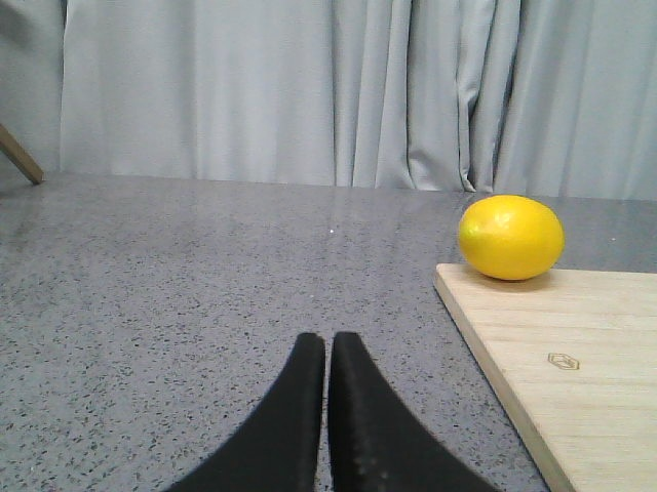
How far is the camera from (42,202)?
0.57 metres

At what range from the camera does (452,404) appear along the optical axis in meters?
0.28

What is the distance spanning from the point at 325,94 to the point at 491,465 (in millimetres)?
553

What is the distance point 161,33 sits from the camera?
657mm

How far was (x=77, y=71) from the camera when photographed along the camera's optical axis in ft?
2.18

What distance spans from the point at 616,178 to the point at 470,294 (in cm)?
54.0

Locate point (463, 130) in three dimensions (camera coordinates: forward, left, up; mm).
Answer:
(702, -186, 131)

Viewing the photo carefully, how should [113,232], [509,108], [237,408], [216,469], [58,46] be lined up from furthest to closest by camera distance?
[509,108]
[58,46]
[113,232]
[237,408]
[216,469]

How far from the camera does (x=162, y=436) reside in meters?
0.24

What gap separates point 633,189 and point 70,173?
818mm

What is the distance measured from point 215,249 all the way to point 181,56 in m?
0.33

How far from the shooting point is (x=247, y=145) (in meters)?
0.72

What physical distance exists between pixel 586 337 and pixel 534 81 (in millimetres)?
478

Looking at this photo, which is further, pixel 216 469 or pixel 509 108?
pixel 509 108

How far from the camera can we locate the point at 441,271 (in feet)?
1.32

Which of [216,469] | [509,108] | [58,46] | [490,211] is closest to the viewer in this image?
[216,469]

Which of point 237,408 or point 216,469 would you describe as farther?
point 237,408

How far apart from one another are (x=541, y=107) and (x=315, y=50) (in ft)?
1.08

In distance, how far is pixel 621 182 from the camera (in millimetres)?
772

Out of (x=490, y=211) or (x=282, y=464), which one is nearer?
(x=282, y=464)

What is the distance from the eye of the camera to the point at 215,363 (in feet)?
0.98

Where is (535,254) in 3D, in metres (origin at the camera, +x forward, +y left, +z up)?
(0.359, -0.145, -0.021)

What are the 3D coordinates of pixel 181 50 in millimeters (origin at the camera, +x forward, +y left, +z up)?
(674, 196, 231)
